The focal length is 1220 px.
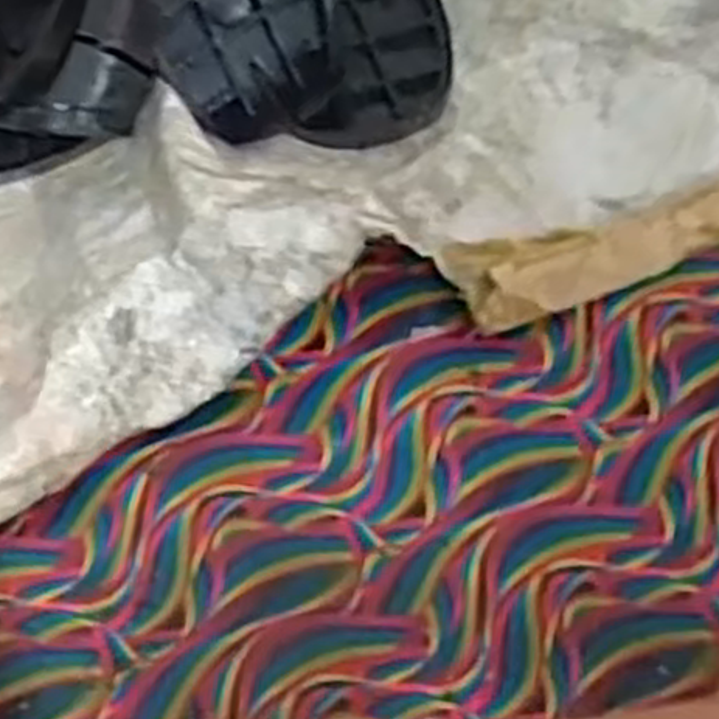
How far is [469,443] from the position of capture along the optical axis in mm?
489

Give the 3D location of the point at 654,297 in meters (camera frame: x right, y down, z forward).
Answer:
(0.124, -0.026, 0.535)

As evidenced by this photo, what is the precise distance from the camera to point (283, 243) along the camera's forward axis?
46.7 centimetres

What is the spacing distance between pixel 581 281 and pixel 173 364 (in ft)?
0.579

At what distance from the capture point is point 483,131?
0.562 metres

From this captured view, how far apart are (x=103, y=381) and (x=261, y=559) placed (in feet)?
0.307

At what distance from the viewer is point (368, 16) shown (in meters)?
0.569

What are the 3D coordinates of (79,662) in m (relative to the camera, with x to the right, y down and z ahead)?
(-0.100, 0.109, 0.427)

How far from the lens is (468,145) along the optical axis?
558mm

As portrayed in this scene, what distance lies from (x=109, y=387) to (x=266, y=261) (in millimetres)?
79

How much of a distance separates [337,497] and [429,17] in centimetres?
24.1

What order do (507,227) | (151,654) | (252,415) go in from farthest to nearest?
1. (507,227)
2. (252,415)
3. (151,654)

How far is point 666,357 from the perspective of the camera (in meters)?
0.521

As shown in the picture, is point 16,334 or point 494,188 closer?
point 16,334

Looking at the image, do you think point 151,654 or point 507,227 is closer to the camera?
point 151,654

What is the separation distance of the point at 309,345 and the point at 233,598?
0.114m

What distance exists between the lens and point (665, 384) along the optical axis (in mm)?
514

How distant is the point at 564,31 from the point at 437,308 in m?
0.161

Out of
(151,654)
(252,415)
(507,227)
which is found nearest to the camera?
(151,654)

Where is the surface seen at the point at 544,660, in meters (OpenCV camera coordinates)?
(0.065, 0.108, 0.448)

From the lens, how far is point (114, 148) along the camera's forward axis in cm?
52.3

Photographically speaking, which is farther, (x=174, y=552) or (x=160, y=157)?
(x=160, y=157)

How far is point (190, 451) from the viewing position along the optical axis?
1.552ft
